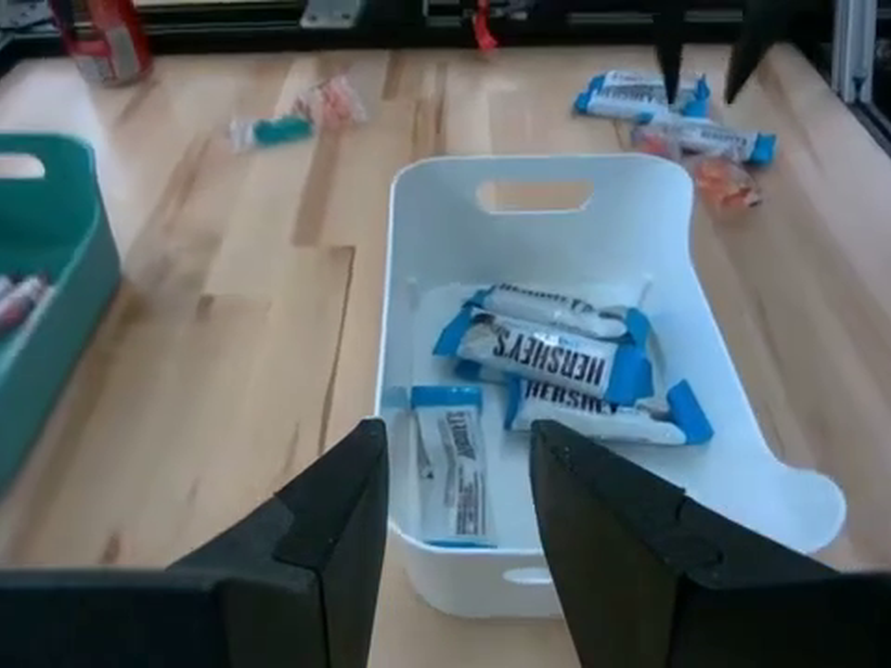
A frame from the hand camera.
1. In an unaltered print of this photo, which half, right or left, should you tell a friend to check for the part of the white bin located at (x=617, y=242)?
right
2. Would lifting the white bin located at (x=617, y=242) straight up in the picture leave it on the right side of the image?
yes
